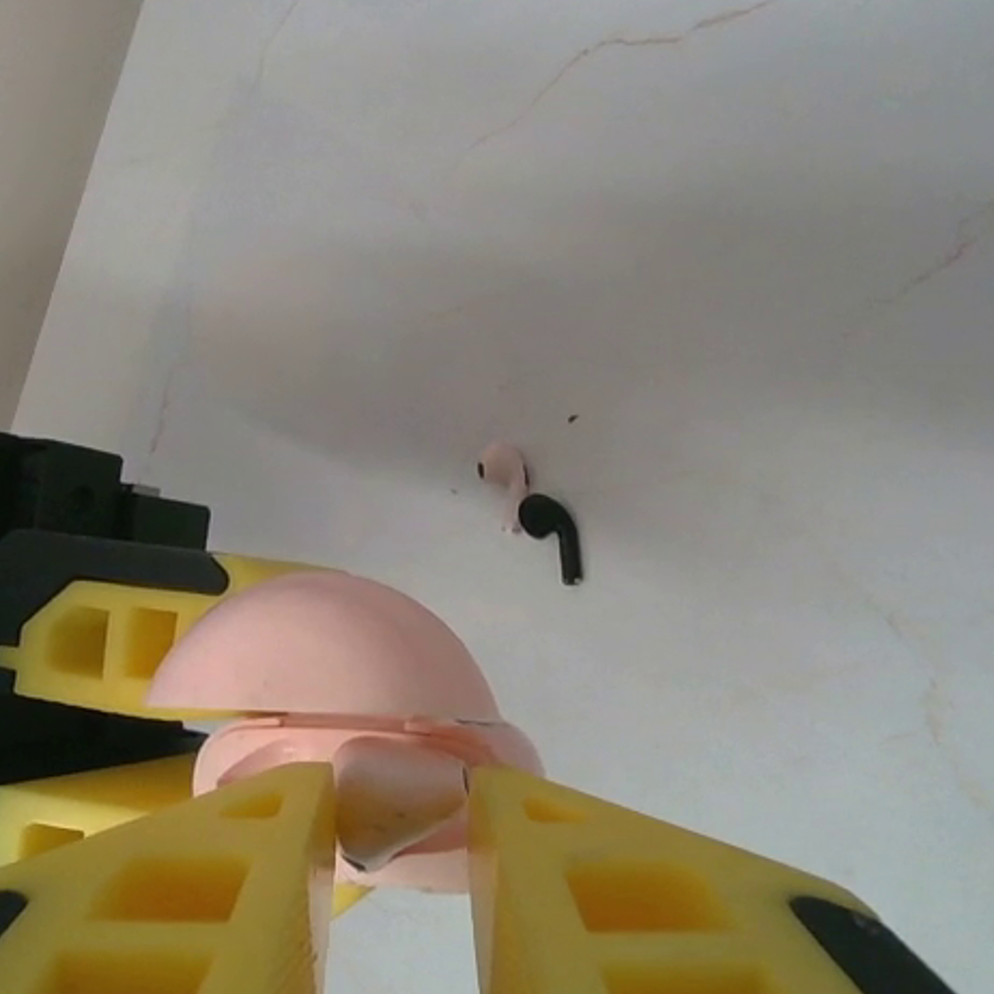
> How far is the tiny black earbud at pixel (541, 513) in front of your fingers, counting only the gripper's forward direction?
About 186 mm
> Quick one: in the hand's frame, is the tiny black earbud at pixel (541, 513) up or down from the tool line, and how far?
59 mm down
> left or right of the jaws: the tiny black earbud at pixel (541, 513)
Right
